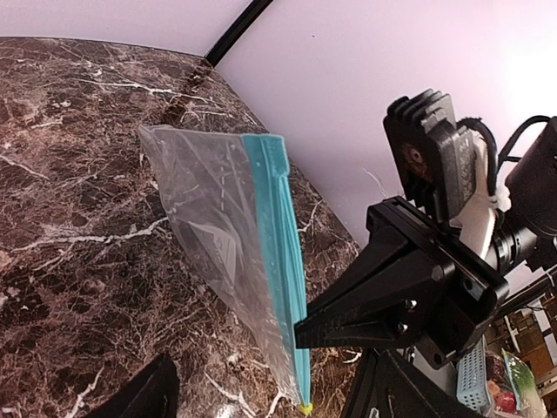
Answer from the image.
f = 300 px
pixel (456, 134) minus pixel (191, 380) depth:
-14.2 cm
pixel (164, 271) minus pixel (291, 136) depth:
-45.1 cm
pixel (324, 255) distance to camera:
52.4 cm
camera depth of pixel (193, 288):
29.9 cm
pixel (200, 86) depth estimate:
57.8 cm
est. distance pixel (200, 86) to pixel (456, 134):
57.9 cm
